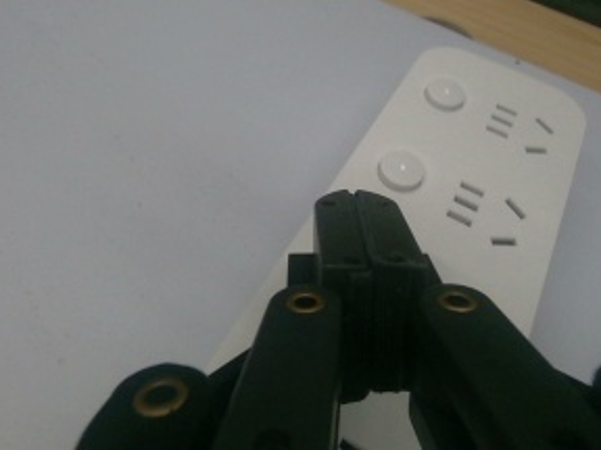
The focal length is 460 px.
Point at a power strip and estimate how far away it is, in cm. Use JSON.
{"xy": [466, 153], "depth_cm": 14.6}
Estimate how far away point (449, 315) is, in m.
0.066
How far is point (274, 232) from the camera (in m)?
0.160
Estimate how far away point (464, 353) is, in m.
0.059
